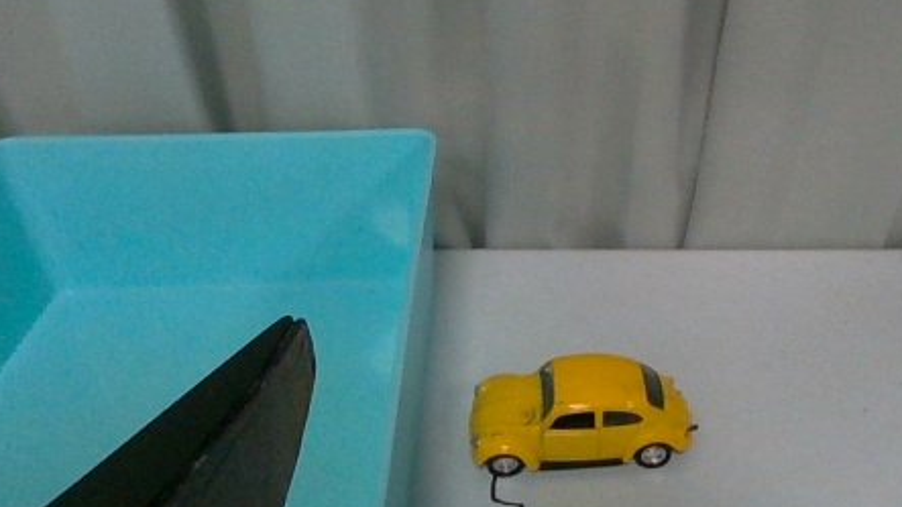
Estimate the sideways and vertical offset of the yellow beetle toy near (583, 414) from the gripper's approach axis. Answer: It's 0.2 inches right and 8.7 inches down.
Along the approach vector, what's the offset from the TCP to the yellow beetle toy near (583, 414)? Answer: I'd say 7.3 inches.
